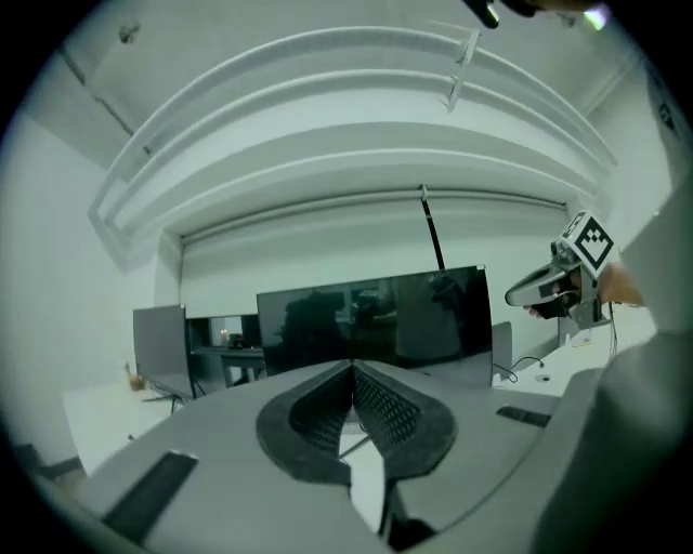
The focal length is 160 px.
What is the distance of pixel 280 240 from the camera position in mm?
906

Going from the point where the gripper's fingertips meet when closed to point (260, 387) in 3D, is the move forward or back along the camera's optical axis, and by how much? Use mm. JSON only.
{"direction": "back", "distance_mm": 44}

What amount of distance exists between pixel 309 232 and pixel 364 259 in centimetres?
35.2

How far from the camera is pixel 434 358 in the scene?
357mm

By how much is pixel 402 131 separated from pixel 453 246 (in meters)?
0.691

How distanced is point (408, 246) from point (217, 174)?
1243mm

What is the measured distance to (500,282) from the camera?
30.21 inches

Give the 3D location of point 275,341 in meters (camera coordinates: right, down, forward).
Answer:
(-0.191, 0.166, 0.395)

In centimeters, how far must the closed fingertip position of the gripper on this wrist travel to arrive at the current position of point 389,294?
29.0

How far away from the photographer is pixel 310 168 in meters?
0.732

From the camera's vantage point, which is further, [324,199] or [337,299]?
[324,199]

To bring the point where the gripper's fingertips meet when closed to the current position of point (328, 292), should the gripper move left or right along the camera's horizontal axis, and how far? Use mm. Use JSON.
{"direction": "left", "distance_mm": 57}

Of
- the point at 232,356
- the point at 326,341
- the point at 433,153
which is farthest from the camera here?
the point at 232,356

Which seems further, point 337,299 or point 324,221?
point 324,221

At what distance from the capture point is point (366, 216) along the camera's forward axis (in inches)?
35.03

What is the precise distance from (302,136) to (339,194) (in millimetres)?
376

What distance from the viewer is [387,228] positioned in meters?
0.869

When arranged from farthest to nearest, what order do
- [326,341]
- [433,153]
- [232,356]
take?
[232,356]
[433,153]
[326,341]

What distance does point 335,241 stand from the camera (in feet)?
2.877

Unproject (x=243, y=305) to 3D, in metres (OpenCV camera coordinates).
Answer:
(-0.619, 0.160, 0.860)

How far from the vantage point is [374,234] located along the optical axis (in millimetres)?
869

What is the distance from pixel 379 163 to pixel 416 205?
1.092 feet

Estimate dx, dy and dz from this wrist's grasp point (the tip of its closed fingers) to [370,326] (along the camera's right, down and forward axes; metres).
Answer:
(0.045, 0.061, 0.270)

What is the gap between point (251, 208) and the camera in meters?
0.887

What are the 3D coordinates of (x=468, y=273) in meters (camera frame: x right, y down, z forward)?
(0.315, -0.014, 0.375)

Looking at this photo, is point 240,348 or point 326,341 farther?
point 240,348

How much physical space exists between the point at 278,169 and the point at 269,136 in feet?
0.633
